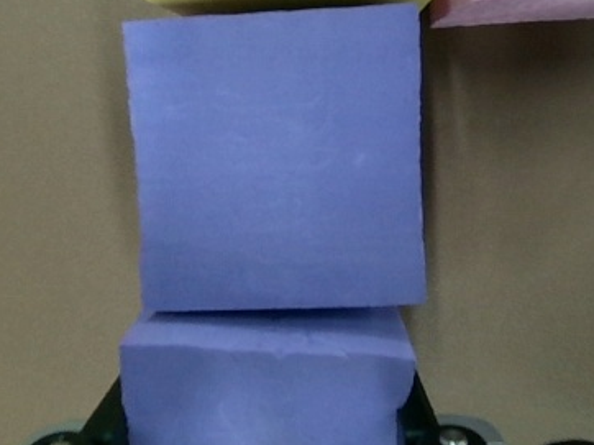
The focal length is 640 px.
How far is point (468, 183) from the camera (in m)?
0.187
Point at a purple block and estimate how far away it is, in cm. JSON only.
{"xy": [278, 120], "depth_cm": 12.4}
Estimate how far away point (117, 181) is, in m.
0.193
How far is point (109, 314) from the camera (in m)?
0.198
